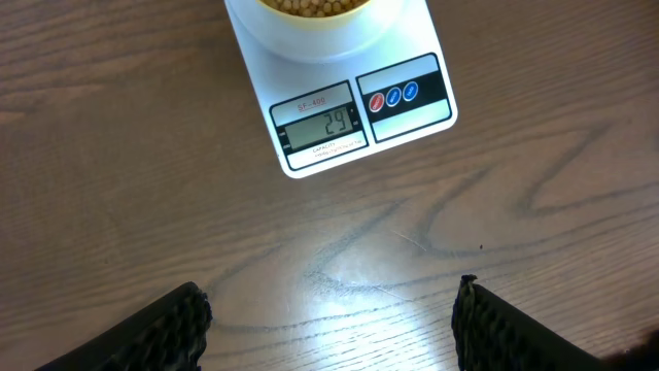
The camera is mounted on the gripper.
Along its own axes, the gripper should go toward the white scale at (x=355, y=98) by 1.8 cm right and 1.8 cm up.
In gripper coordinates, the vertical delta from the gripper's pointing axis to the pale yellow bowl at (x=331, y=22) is 7.3 cm up.
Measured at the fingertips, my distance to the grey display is 19.2 cm.
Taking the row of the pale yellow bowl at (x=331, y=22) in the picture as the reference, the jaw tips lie below it.
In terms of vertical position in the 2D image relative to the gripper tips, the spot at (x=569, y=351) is further down.
